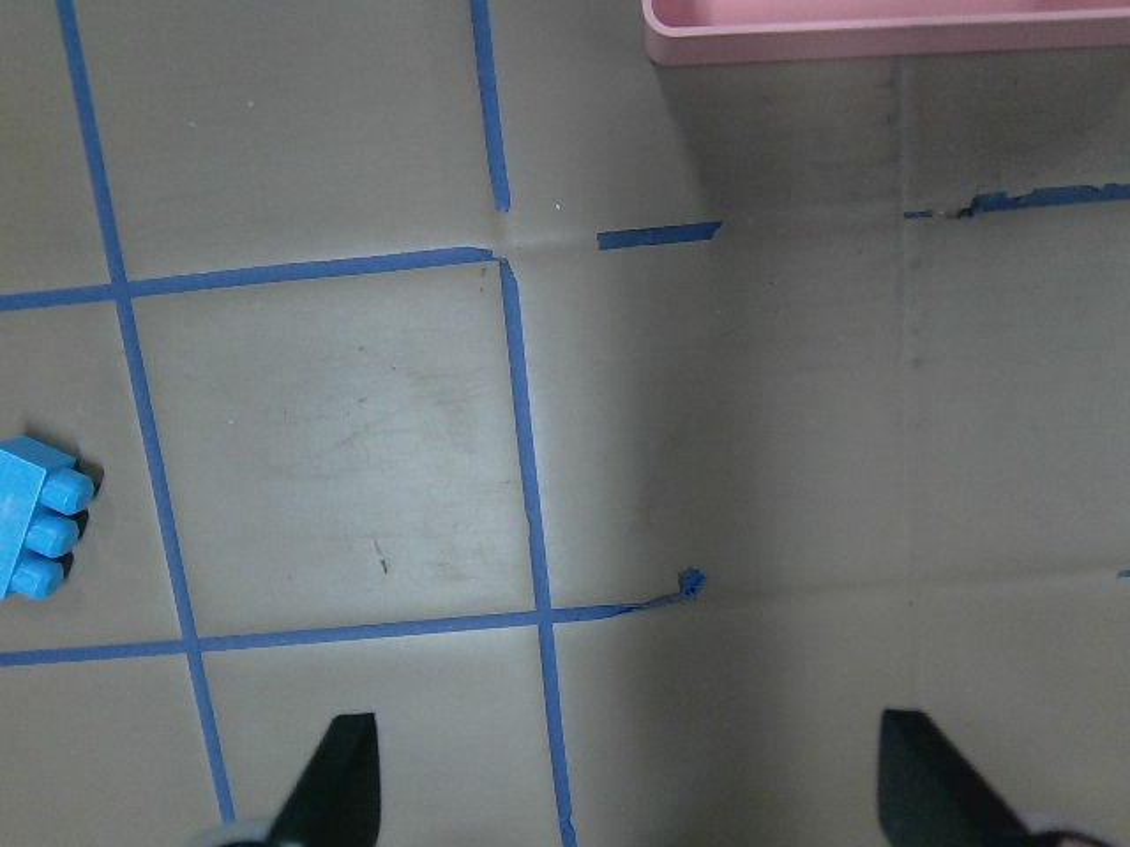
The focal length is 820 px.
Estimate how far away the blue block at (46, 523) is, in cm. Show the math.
Physical size: about 9.9 cm
Opposite edges: (46, 445), (46, 597)
Apparent size = 597 - 445 = 152 px
Depth = focal length * physical size / apparent size = 820 * 9.9 / 152 = 53.4 cm
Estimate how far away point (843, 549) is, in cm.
53.4
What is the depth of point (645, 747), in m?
0.568
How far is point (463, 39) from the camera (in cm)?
47.0
